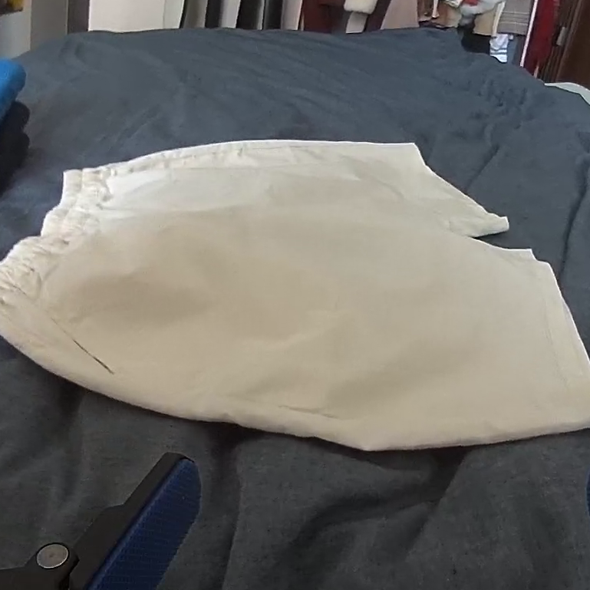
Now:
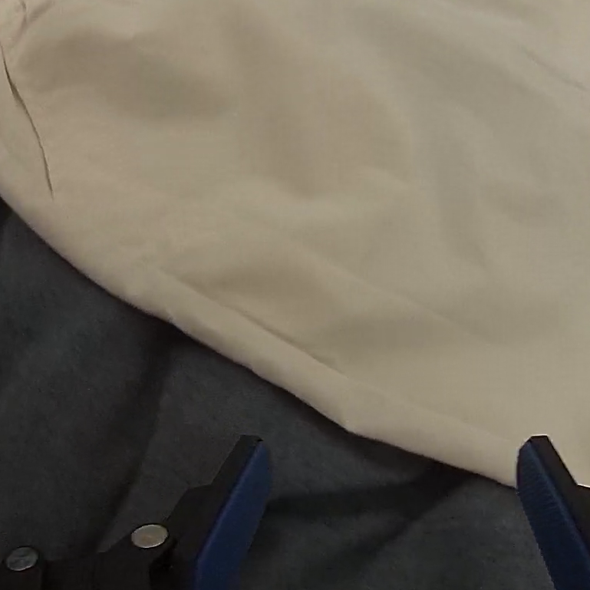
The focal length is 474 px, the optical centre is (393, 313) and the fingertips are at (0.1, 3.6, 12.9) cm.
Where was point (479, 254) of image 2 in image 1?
[403, 331]
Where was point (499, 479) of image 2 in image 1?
[482, 443]
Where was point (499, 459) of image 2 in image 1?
[475, 431]
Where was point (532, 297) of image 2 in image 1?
[451, 342]
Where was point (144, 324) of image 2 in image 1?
[210, 432]
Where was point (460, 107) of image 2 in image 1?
[353, 258]
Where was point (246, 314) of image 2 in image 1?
[276, 404]
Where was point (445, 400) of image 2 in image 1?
[422, 413]
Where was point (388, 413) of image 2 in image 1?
[389, 431]
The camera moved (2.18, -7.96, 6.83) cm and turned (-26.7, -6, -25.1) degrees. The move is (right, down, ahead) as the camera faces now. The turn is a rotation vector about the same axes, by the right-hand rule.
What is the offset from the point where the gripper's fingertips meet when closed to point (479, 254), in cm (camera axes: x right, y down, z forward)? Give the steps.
Same point in image 1: (403, 331)
Lens distortion: small
Without the rotation = (403, 331) rotated by (26.7, 6, 25.1) degrees = (498, 118)
Shift in y = 118 - 254 = -136 px
Pixels from centre = 118 - 313 = -195 px
Depth = (focal length × move down - pixels from centre × move ahead) / shift = (474 × (-7.96) - (-195) × 6.83) / (-136) = (-3773.04 - (-1331.85)) / (-136) = -2441.19 / (-136) = 17.9 cm
Right of the camera = (x - centre x) × depth / focal length = (479 - 393) × 17.9 / 474 = 3.2 cm
Down from the camera = (y - centre y) × depth / focal length = (254 - 313) × 17.9 / 474 = -2.2 cm
From the fingertips = (right, down, depth) - fingertips = (3.2, -2.2, 17.9) - (0.1, 3.6, 12.9) = (3.1, -5.8, 5.0) cm
Between the fingers? no
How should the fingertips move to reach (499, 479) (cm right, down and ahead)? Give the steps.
Same point in image 1: (482, 443)
Lens distortion: large, but it has little effect on this depth
Without the rotation = (482, 443) rotated by (26.7, 6, 25.1) degrees = (514, 261)
Shift in y = 261 - 479 = -218 px
Pixels from centre = 261 - 313 = -52 px
Depth = (focal length × move down - pixels from centre × move ahead) / shift = (474 × (-7.96) - (-52) × 6.83) / (-218) = (-3773.04 - (-355.16)) / (-218) = -3417.88 / (-218) = 15.7 cm
Right of the camera ≈ 3.7 cm
Down from the camera ≈ 5.9 cm
From the fingertips = (right, down, depth) - fingertips = (3.7, 5.9, 15.7) - (0.1, 3.6, 12.9) = (3.6, 2.3, 2.8) cm
Between the fingers? no
